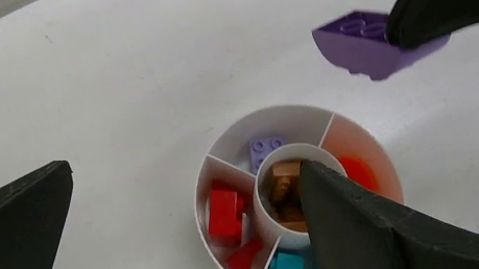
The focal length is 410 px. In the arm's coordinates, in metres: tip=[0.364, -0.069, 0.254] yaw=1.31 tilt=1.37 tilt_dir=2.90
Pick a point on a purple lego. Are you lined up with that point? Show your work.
Purple lego: pixel (352, 41)
Going straight down, the gripper lands at: (213, 252)
Gap right in the picture ~ 0.080 m
Gap up in the picture ~ 0.074 m
Picture right, in the arm's axes = (cos(yaw), sin(yaw)) = (cos(1.31), sin(1.31)) = (0.258, 0.966)
Picture up, in the arm's axes = (-sin(yaw), cos(yaw)) = (-0.966, 0.258)
Move = gap right * picture right + gap up * picture up = 0.080 * (0.258, 0.966) + 0.074 * (-0.966, 0.258) = (-0.051, 0.096) m
Goal = tip + move = (0.364, -0.069) + (-0.051, 0.096) = (0.313, 0.027) m
Distance to move = sqrt((-0.051)**2 + 0.096**2) = 0.109 m
Lined up (within 0.02 m)? 0.109 >= 0.02, so no
